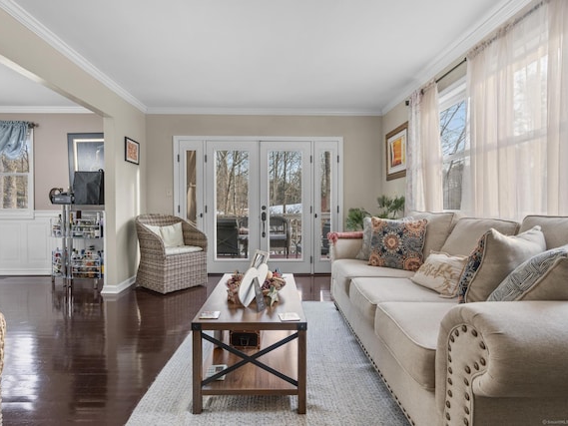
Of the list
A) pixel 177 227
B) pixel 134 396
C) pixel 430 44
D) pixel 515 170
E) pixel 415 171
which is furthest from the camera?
pixel 177 227

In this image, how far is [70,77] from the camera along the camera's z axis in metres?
3.13

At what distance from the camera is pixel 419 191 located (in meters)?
3.77

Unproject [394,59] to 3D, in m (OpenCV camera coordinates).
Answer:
(1.08, -1.50, 3.39)

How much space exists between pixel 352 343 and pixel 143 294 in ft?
8.49

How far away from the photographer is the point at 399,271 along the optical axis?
2.72 m

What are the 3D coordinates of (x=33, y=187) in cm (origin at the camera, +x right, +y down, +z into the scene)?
(-368, -38, 496)

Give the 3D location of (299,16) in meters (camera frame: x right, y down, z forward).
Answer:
(0.12, -1.48, 2.58)

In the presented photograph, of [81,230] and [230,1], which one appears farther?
[81,230]

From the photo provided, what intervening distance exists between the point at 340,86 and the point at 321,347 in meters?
2.98

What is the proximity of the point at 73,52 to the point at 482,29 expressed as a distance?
350 cm

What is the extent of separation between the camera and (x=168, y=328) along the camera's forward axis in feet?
9.47

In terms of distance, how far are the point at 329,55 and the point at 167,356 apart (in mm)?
2916

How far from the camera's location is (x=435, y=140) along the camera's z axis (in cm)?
344

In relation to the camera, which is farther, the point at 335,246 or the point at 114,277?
the point at 114,277

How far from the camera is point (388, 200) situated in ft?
15.1

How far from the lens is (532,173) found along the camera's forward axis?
224 centimetres

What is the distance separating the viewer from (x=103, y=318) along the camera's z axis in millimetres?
3154

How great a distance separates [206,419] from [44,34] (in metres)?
3.08

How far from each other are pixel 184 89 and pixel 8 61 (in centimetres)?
195

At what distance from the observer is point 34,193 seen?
4959 mm

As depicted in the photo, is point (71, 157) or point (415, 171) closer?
point (415, 171)

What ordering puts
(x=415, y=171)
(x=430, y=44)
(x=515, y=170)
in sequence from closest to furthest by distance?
(x=515, y=170), (x=430, y=44), (x=415, y=171)
